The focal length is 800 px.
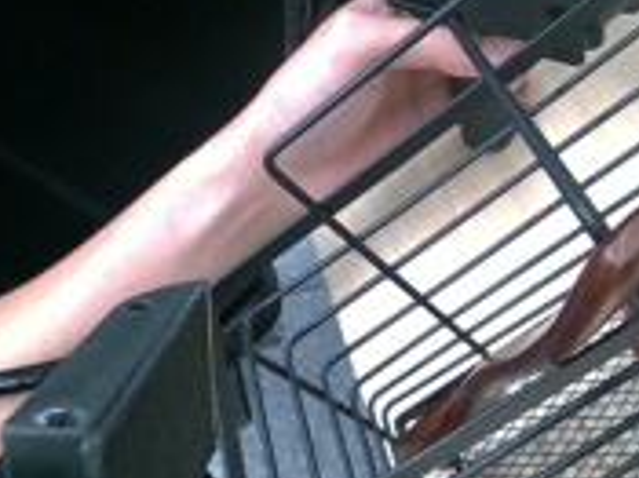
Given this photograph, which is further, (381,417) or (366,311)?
(366,311)

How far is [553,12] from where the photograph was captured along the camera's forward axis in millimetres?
257

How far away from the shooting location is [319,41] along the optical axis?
0.290m

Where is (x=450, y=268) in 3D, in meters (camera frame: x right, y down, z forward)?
(0.058, 0.013, 0.345)

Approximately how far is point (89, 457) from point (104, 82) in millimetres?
1183

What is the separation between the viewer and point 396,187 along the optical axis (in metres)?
0.390

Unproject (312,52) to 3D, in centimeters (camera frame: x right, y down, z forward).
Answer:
(-0.2, -6.7, 29.0)

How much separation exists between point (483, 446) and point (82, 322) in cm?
17.4

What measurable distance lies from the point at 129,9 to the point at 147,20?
28 mm

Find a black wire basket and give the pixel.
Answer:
(626, 439)

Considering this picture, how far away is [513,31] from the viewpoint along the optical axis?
0.267 m

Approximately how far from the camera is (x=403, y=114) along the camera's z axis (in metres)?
0.320

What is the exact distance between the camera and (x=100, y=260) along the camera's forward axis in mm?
342

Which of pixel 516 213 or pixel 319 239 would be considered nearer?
pixel 516 213

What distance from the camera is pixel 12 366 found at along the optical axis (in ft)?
1.128

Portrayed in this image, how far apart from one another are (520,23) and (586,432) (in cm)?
14.0

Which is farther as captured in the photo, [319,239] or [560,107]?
[319,239]

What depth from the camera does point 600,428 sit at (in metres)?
0.262
